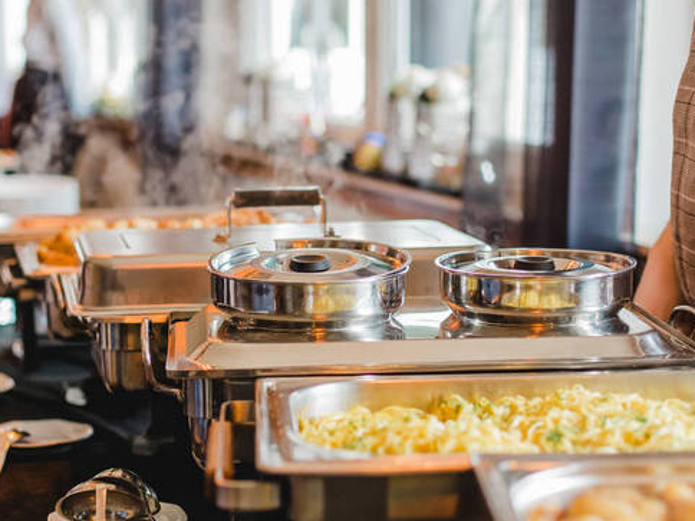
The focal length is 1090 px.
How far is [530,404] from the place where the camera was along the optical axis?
1.19 metres

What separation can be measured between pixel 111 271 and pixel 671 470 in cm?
101

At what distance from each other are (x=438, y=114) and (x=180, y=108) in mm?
2131

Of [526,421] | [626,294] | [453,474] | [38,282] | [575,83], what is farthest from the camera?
[575,83]

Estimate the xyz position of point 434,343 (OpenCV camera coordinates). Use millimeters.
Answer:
(106, 102, 1334)

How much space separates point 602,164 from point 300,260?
1.27 meters

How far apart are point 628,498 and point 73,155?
232 inches

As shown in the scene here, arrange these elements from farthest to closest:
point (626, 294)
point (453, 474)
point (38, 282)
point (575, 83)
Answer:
point (575, 83) → point (38, 282) → point (626, 294) → point (453, 474)

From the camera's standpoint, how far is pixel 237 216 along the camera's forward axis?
2424 millimetres

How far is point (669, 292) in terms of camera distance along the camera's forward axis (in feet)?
6.06

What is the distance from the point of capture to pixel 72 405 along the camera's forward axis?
208 cm

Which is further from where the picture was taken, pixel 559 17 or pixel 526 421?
pixel 559 17

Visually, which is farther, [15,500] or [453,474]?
[15,500]

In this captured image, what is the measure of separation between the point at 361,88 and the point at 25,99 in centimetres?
171

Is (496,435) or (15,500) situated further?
(15,500)

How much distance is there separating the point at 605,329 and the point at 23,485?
873 mm

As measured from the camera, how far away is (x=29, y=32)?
17.1 ft

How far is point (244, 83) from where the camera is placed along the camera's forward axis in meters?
5.46

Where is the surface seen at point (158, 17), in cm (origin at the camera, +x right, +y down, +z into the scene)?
(-94, -121, 545)

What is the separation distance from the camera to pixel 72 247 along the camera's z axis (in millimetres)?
2148

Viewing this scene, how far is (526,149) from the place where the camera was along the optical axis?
2.64m

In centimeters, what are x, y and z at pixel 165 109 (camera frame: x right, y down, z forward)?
(-90, -75, 543)

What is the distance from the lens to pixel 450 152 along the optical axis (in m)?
3.68
